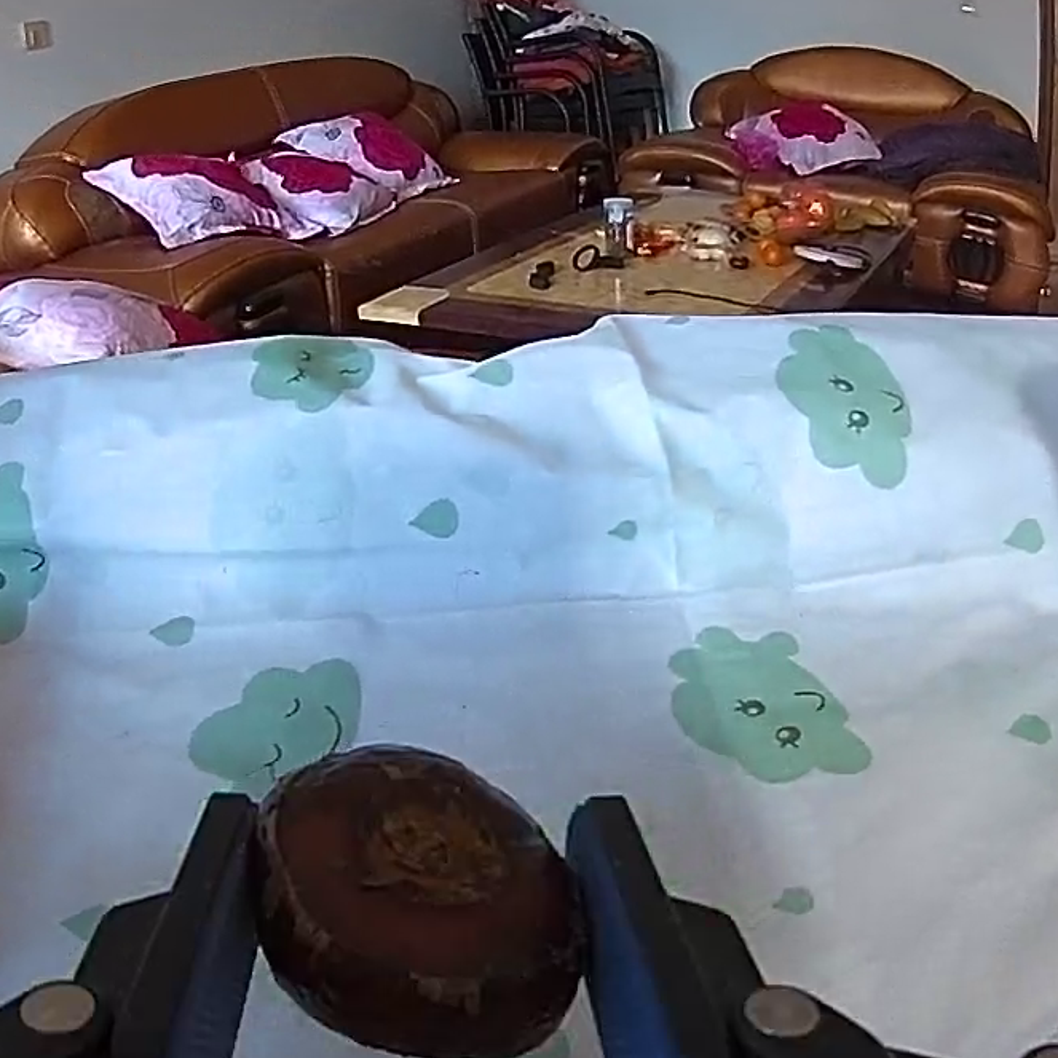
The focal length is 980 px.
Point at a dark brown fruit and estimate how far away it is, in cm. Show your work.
Position in the image: (418, 918)
Opposite edges: (260, 904), (578, 904)
Apparent size = 578 − 260 = 318 px
True size ≈ 3.5 cm
Depth = focal length × true size ÷ apparent size = 980 × 3.5 ÷ 318 = 10.8 cm
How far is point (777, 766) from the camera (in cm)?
22.5
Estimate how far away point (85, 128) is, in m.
2.47
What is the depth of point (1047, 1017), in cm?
15.0
